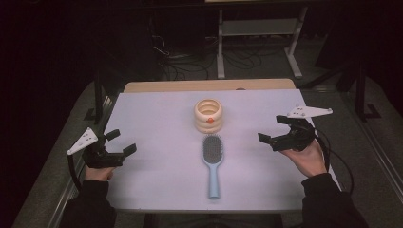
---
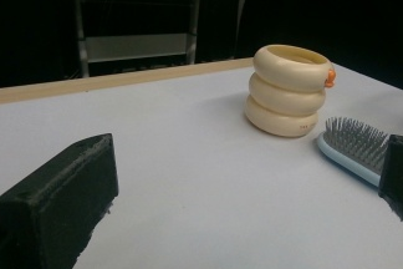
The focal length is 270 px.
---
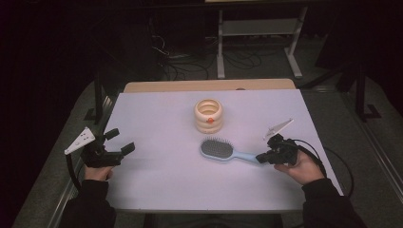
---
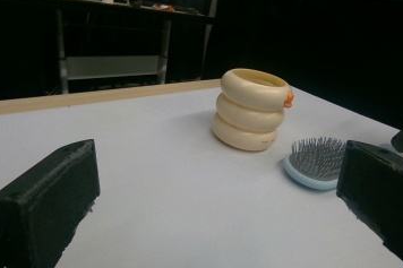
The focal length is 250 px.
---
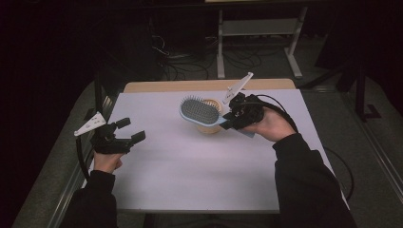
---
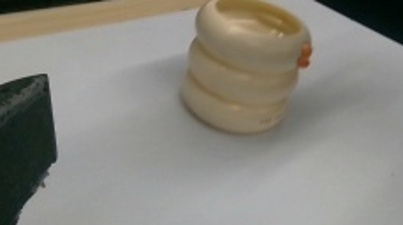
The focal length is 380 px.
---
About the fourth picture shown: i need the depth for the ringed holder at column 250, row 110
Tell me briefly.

Close to 0.330 m.

